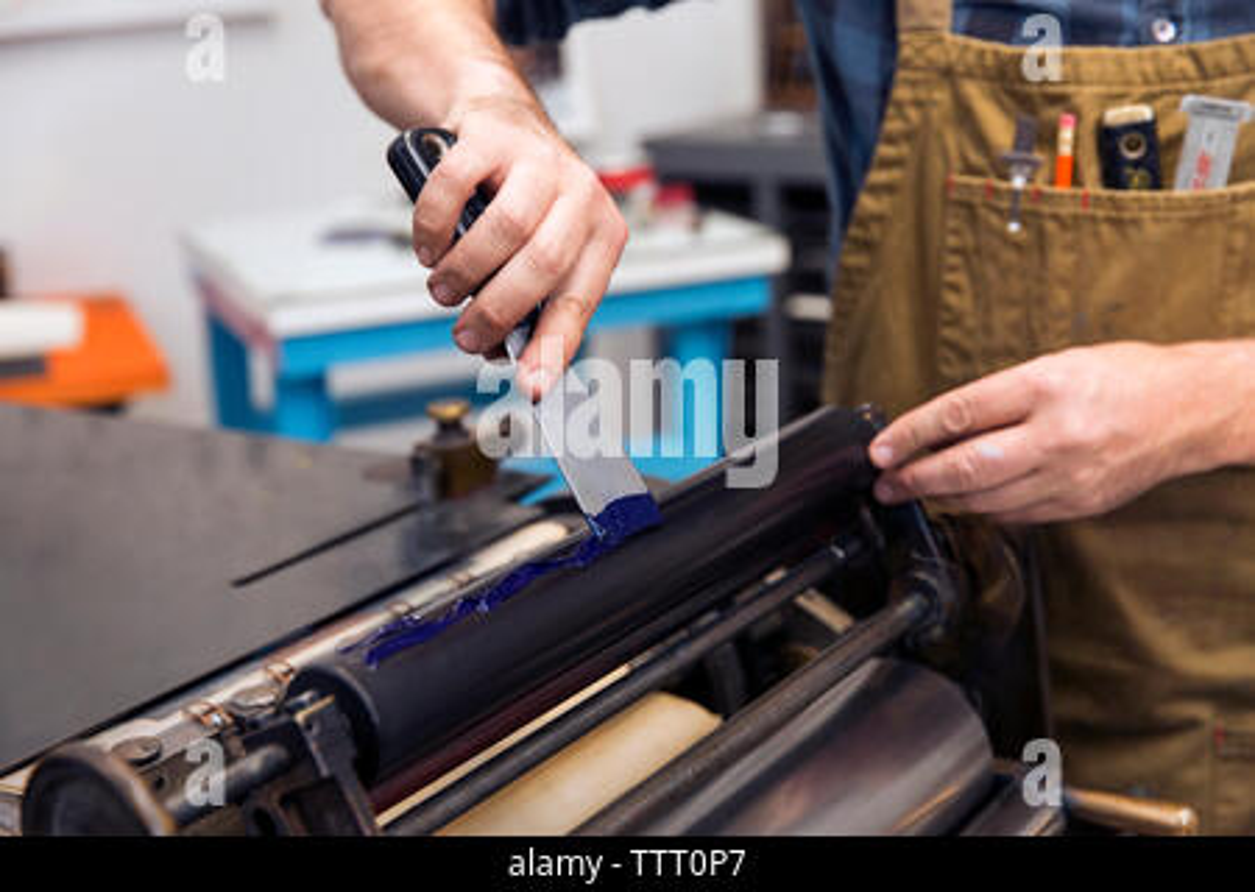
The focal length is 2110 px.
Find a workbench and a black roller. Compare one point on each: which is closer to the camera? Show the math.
Workbench: pixel (391, 310), depth ≈ 273.6 cm
Black roller: pixel (598, 606), depth ≈ 110.2 cm
Comparison: 110.2 < 273.6
Closer: black roller
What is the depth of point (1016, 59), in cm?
145.0
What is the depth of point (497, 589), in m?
1.09
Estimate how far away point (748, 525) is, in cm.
119.1
